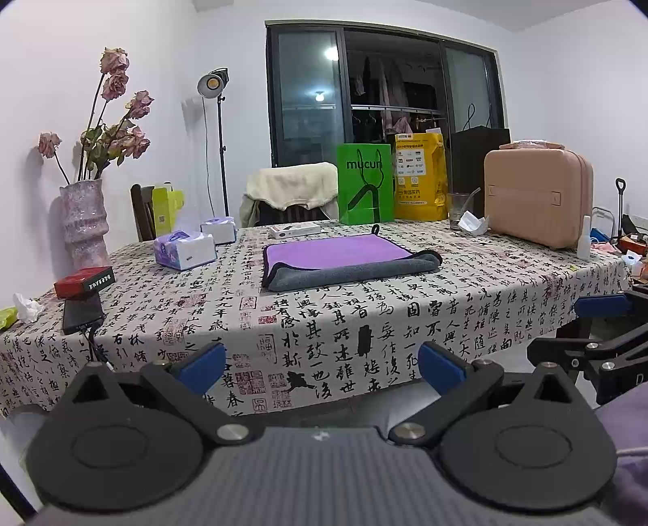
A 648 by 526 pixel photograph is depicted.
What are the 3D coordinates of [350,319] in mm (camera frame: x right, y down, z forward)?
(33, 59, 357)

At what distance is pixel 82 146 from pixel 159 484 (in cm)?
78.8

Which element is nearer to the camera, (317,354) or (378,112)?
(317,354)

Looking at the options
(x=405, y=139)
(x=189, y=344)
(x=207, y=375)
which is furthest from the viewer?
(x=405, y=139)

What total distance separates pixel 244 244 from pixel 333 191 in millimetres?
1103

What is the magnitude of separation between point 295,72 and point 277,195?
4.233ft

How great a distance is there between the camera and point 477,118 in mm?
2485

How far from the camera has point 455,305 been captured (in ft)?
1.242

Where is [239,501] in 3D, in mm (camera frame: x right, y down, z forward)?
(-14, 39, 39)

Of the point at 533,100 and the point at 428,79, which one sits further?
the point at 428,79

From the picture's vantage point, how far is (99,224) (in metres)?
0.607

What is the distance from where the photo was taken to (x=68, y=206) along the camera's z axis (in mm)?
529

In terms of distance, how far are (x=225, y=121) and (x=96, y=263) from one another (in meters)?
1.751

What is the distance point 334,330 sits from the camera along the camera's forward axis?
0.356 metres

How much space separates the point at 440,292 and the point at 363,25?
269.0cm

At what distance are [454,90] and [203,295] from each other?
119.13 inches

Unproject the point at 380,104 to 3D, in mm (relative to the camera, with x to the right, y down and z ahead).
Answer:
(692, -1963, 3185)

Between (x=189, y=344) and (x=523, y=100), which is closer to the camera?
(x=189, y=344)

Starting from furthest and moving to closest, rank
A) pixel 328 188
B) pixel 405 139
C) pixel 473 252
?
1. pixel 328 188
2. pixel 405 139
3. pixel 473 252

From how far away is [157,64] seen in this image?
1162mm

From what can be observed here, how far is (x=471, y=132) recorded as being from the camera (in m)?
0.824

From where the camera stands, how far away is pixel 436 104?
3323 millimetres

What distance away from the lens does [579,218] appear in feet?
1.618
